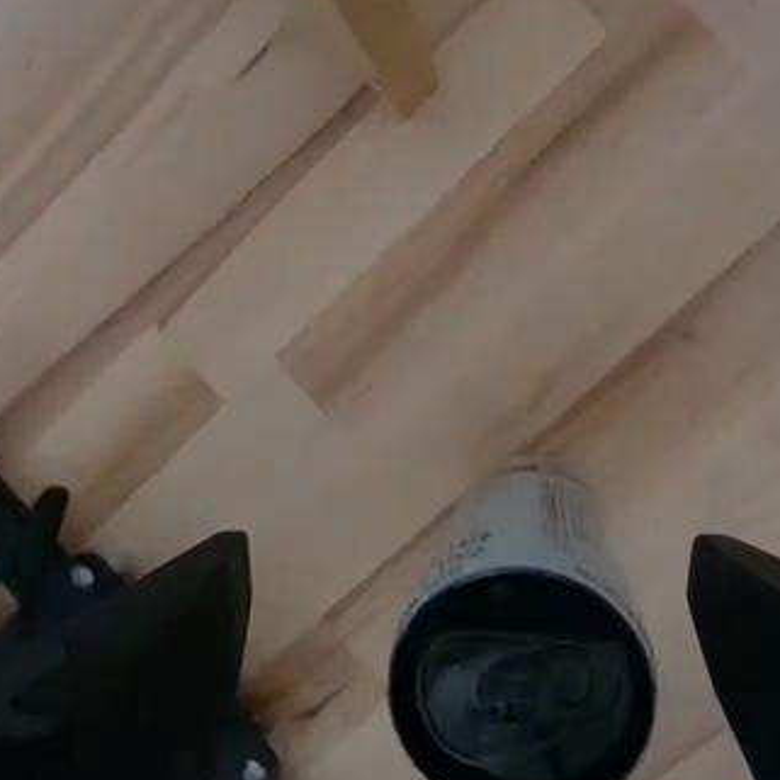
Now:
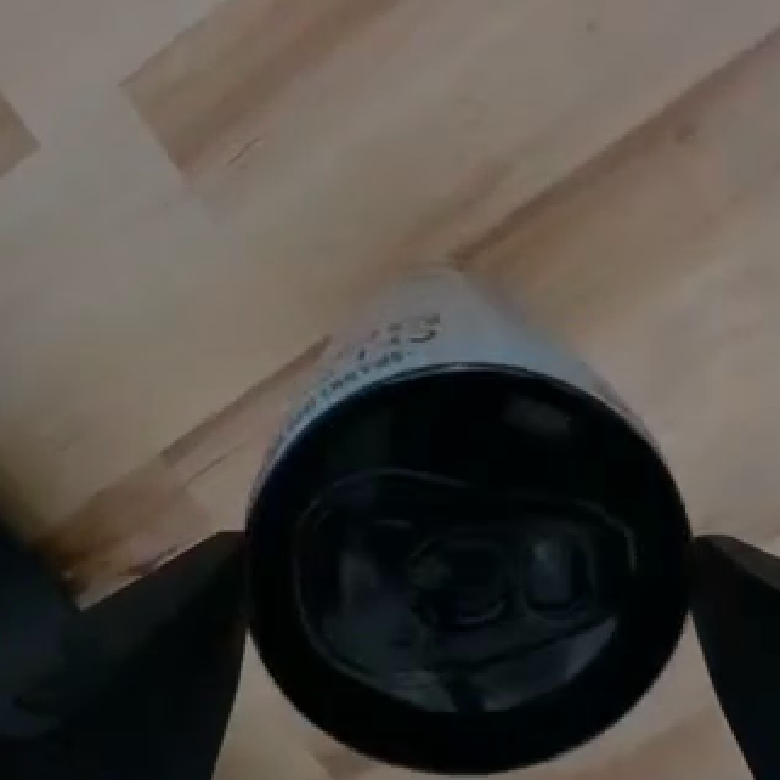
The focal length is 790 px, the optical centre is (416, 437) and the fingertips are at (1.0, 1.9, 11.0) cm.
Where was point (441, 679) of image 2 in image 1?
[516, 759]
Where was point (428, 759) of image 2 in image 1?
out of view
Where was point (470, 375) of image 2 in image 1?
[506, 575]
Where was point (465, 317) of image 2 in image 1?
[508, 529]
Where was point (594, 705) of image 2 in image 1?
[609, 764]
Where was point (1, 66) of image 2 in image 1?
[198, 356]
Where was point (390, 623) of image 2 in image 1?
[480, 725]
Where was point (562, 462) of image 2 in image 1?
[575, 618]
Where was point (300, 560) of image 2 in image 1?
[421, 688]
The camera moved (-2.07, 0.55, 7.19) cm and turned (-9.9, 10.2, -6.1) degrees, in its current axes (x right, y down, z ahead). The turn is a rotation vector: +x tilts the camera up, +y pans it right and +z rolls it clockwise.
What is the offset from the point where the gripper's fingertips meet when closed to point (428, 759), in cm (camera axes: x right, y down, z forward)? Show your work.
Match in image 1: out of view, so can't triangulate
Depth ≈ 11.0 cm
Right of the camera = (x - centre x) * depth / focal length = (428 - 416) * 11.0 / 790 = 0.2 cm
Down from the camera = (y - centre y) * depth / focal length = (759 - 437) * 11.0 / 790 = 4.5 cm
From the fingertips = (right, down, depth) - fingertips = (0.2, 4.5, 11.0) - (1.0, 1.9, 11.0) = (-0.8, 2.6, 0.0) cm
Between the fingers? no
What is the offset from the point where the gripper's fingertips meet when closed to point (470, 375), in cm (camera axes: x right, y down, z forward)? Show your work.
Match in image 1: (506, 575)
Lens distortion: small
With the camera's turn undone = (506, 575) rotated by (9.9, -10.2, 6.1) degrees = (357, 438)
Parallax in x = 357 - 470 = -113 px
Pixels from centre = 357 - 416 = -59 px
Depth = (focal length * move right - pixels from centre * move ahead) / parallax = (790 * (-2.07) - (-59) * 7.19) / (-113) = (-1635.3 - (-424.21)) / (-113) = -1211.09 / (-113) = 10.7 cm
Right of the camera = (x - centre x) * depth / focal length = (470 - 416) * 10.7 / 790 = 0.7 cm
Down from the camera = (y - centre y) * depth / focal length = (375 - 437) * 10.7 / 790 = -0.8 cm
From the fingertips = (right, down, depth) - fingertips = (0.7, -0.8, 10.7) - (1.0, 1.9, 11.0) = (-0.3, -2.7, -0.3) cm
Between the fingers? no
